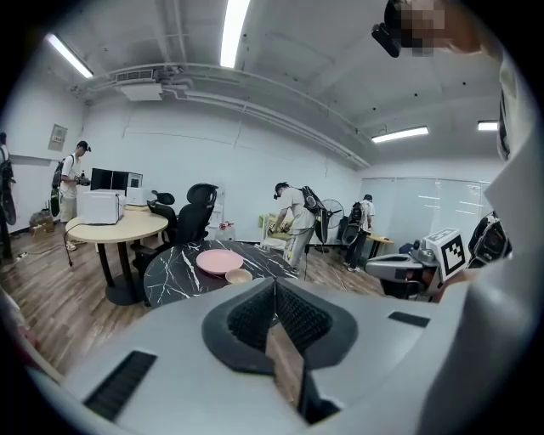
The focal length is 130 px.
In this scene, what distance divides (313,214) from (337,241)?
2.700 metres

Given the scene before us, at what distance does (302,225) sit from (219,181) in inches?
71.35

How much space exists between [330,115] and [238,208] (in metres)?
3.011

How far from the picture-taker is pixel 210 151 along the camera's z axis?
2.248 metres

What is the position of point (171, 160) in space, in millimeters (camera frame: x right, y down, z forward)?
(-1970, -1115, 2008)

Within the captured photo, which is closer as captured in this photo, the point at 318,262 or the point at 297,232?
the point at 297,232

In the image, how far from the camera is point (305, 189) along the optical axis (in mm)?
1650

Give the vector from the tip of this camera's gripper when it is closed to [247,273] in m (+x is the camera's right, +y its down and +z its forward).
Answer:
(-0.120, 0.203, 0.444)

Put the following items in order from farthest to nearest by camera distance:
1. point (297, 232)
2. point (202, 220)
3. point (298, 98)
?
point (298, 98) → point (297, 232) → point (202, 220)

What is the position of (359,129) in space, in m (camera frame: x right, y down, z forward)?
(1.793, -1.813, 2.048)

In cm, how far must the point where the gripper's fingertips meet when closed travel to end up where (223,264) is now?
64.0

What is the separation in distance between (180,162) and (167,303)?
2.646 meters

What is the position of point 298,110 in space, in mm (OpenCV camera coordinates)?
(608, -2439, 2418)

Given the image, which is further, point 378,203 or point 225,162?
point 378,203

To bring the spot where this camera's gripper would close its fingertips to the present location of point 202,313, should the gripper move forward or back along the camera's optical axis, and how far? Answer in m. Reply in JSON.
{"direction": "back", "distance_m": 0.060}

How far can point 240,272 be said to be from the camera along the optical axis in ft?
1.833

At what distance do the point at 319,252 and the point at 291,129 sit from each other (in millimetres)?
2956

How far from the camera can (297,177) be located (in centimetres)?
296.6

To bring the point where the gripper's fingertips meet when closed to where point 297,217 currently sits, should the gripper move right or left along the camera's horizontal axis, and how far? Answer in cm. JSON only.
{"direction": "right", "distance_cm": 31.9}

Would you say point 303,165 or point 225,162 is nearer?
point 225,162

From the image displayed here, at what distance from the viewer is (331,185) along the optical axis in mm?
3372

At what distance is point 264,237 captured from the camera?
7.417 feet

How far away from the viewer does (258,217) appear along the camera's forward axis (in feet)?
9.136

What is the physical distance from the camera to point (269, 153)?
2.654 m

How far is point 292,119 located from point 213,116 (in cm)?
162.8

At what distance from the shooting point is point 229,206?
2532 millimetres

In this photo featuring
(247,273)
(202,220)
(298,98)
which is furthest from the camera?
(298,98)
